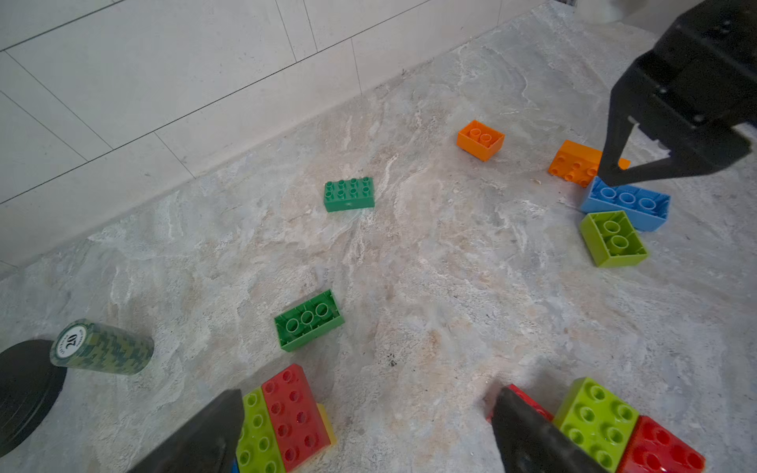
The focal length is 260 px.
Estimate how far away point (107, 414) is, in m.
0.27
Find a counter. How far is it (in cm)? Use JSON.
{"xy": [430, 287], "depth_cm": 27.3}
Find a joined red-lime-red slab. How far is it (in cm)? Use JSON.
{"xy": [606, 430], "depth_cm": 17.0}
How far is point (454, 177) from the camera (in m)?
0.34
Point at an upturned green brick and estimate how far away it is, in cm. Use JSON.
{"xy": [309, 319], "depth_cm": 26.6}
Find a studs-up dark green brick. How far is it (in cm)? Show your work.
Pixel: (348, 195)
Opposite edges: (323, 197), (374, 191)
Apparent size = √((374 − 323)² + (197 − 191)²) = 51 px
Real size ≈ 6.3 cm
Depth = focal length × real size / apparent size = 260 × 6.3 / 51 = 32.1 cm
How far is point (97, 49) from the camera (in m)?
0.31
